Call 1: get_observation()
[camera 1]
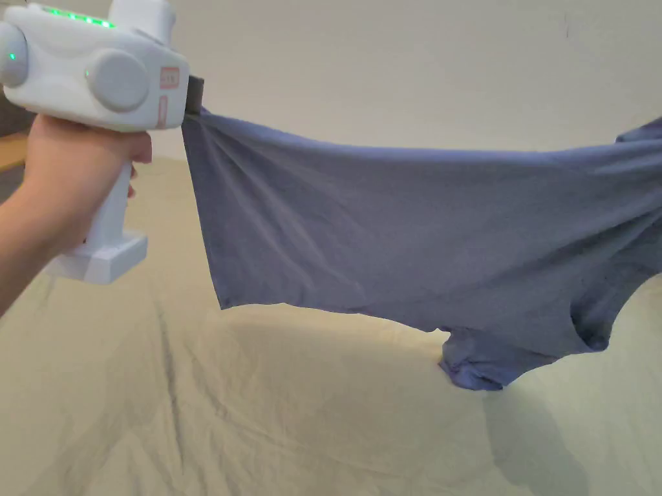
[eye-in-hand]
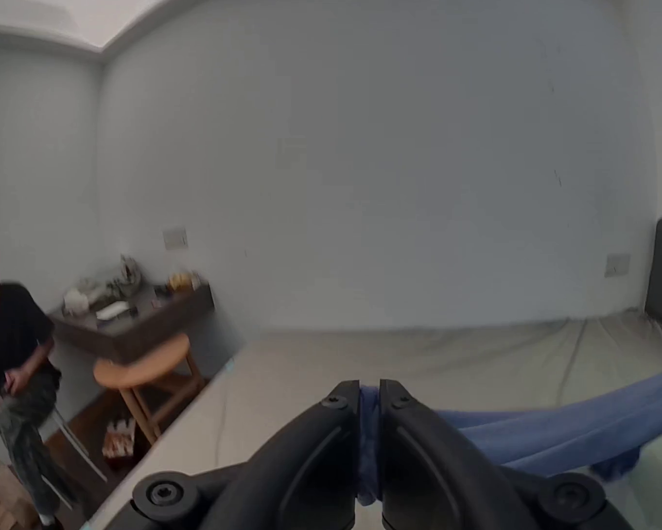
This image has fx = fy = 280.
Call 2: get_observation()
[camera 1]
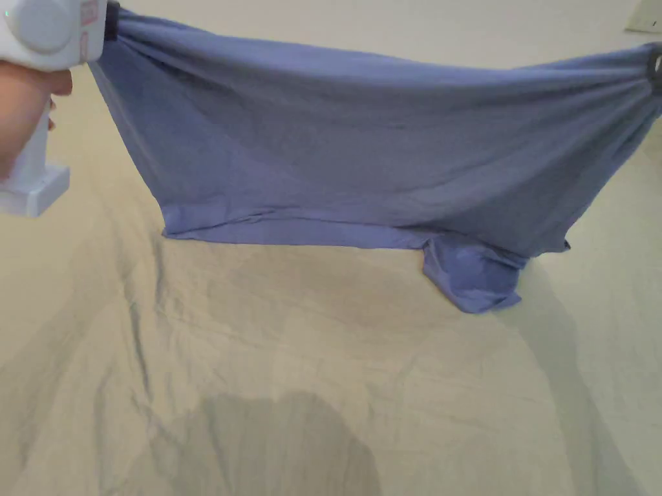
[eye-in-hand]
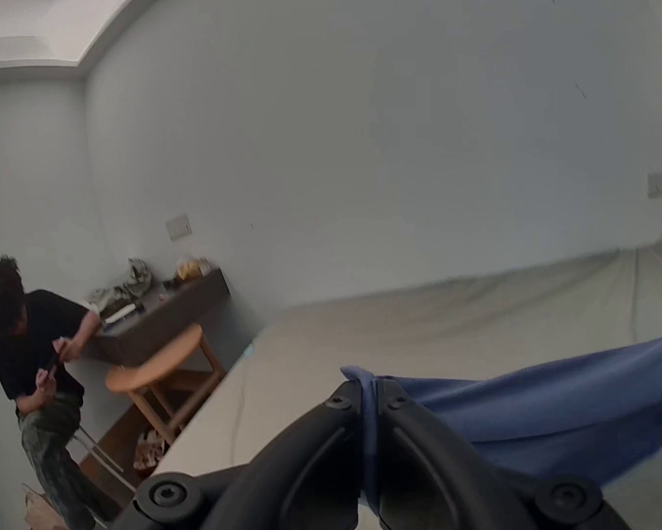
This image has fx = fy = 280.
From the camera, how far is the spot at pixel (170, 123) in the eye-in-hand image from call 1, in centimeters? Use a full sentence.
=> The estimated depth of the spot at pixel (170, 123) in the eye-in-hand image from call 1 from the camera is 118.1 cm.
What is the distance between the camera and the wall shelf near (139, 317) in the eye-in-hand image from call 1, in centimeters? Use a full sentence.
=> Looking through the camera, the wall shelf near (139, 317) in the eye-in-hand image from call 1 is about 94.5 cm away.
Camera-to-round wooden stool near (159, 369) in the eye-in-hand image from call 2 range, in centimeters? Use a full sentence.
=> The distance between the lens and the round wooden stool near (159, 369) in the eye-in-hand image from call 2 is 74.2 cm.
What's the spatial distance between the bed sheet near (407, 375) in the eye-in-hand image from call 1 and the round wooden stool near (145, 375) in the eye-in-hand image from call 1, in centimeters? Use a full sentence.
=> The real-world distance between the bed sheet near (407, 375) in the eye-in-hand image from call 1 and the round wooden stool near (145, 375) in the eye-in-hand image from call 1 is approximately 90.7 cm.
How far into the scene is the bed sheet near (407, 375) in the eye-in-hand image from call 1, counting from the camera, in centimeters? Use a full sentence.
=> The bed sheet near (407, 375) in the eye-in-hand image from call 1 is at a depth of 84.5 cm.
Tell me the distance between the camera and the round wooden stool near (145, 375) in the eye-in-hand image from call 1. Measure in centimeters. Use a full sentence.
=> The range from the camera to the round wooden stool near (145, 375) in the eye-in-hand image from call 1 is 78.8 cm.
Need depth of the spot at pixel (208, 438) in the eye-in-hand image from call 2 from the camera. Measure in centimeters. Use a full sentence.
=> The camera is separated from the spot at pixel (208, 438) in the eye-in-hand image from call 2 by 55.2 cm.
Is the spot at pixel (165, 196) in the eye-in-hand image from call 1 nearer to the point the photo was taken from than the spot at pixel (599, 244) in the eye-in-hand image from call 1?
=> no
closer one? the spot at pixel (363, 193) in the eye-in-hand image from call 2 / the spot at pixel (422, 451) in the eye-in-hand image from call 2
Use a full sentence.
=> Comparing the spot at pixel (363, 193) in the eye-in-hand image from call 2 with the spot at pixel (422, 451) in the eye-in-hand image from call 2, the nearer to the camera is the spot at pixel (422, 451) in the eye-in-hand image from call 2.
